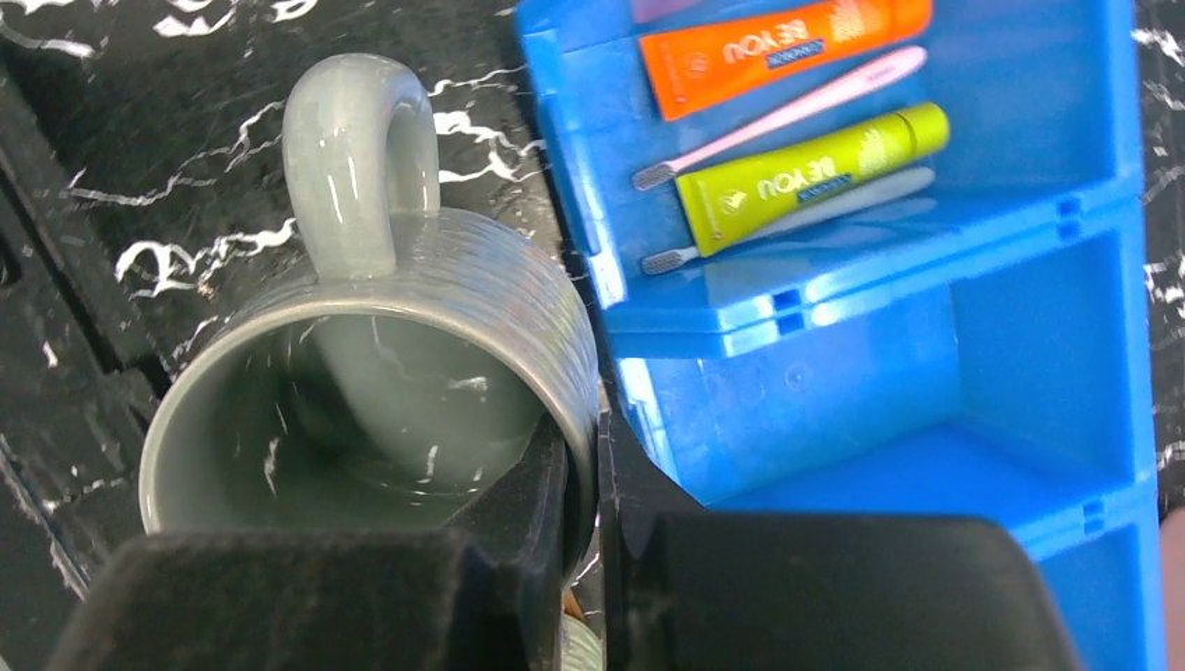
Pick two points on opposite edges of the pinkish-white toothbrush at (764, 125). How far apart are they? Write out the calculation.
Physical span ≈ 18.0 cm
Endpoints: (634, 186), (925, 52)
Span in pixels = √((925 − 634)² + (186 − 52)²) = 320 px
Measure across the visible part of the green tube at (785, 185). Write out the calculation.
Physical span ≈ 14.8 cm
Endpoints: (688, 217), (947, 133)
Span in pixels = √((947 − 688)² + (217 − 133)²) = 272 px
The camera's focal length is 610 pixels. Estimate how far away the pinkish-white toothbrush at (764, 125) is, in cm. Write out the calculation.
Depth = focal length × physical span / span in pixels = 610 × 18.0 / 320 = 34.3 cm
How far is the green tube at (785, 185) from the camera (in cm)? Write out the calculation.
Depth = focal length × physical span / span in pixels = 610 × 14.8 / 272 = 33.2 cm
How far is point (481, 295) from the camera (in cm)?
12.2
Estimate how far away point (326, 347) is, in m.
0.154
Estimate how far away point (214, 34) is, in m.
0.290
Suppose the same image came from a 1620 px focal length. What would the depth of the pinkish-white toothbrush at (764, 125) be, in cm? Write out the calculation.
Depth = focal length × physical span / span in pixels = 1620 × 18.0 / 320 = 91.1 cm
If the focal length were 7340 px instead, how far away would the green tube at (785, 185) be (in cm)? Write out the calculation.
Depth = focal length × physical span / span in pixels = 7340 × 14.8 / 272 = 399.4 cm
